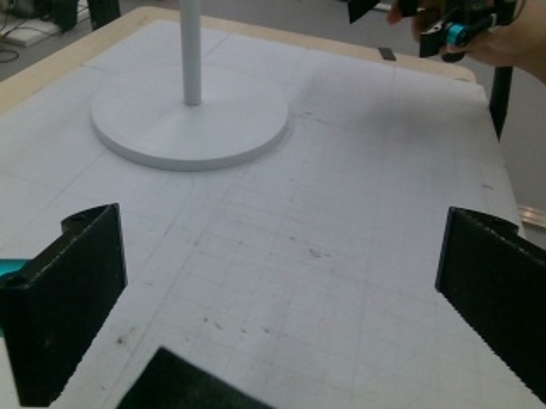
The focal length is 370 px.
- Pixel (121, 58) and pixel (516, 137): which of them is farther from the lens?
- Pixel (516, 137) lies farther out.
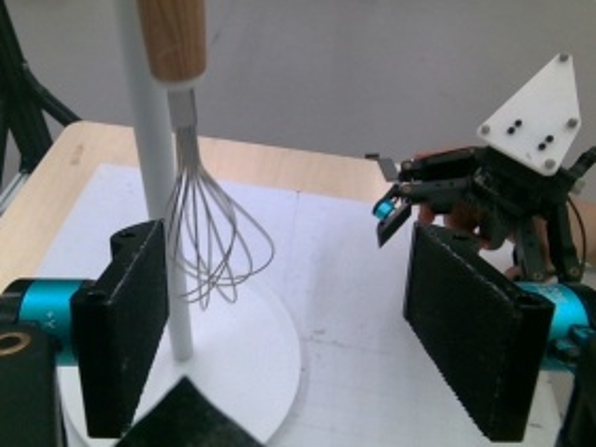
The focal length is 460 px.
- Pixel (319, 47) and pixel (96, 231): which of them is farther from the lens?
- Pixel (319, 47) lies farther out.
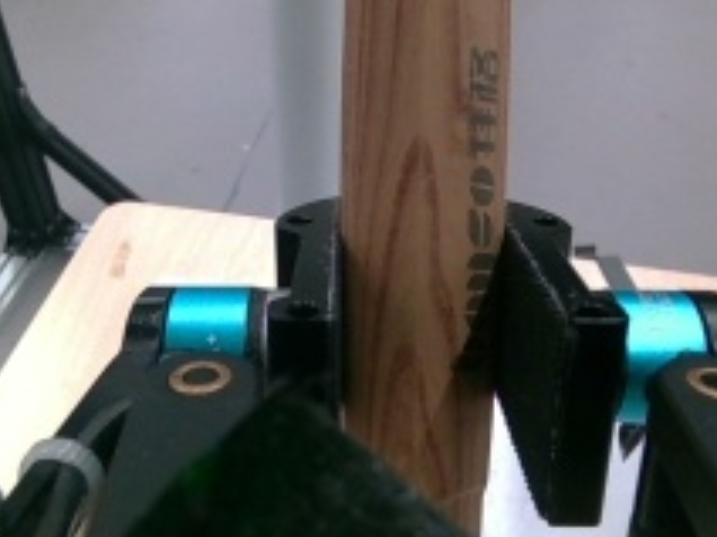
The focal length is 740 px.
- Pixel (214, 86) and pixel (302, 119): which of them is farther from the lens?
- Pixel (214, 86) lies farther out.
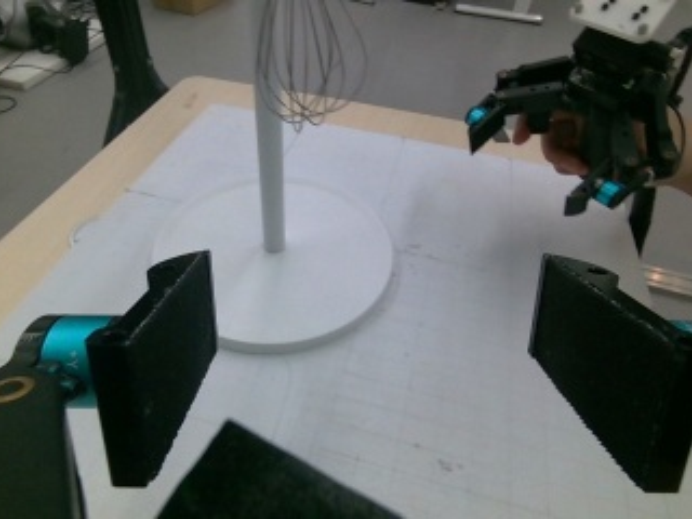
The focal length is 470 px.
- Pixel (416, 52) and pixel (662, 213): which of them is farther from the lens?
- Pixel (416, 52) lies farther out.
